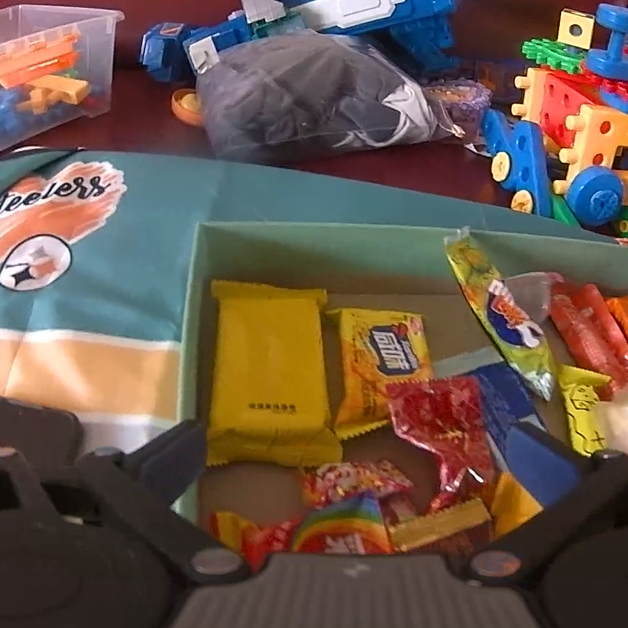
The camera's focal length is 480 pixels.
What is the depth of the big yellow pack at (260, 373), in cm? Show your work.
Physical size ≈ 5.7 cm
Opposite edges: (214, 372), (324, 375)
Size in pixels = √((324 - 214)² + (375 - 372)²) = 110 px
Depth = focal length × physical size / size in pixels = 480 × 5.7 / 110 = 24.9 cm
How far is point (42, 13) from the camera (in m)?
0.532
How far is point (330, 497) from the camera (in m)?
0.196
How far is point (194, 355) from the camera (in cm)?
22.3
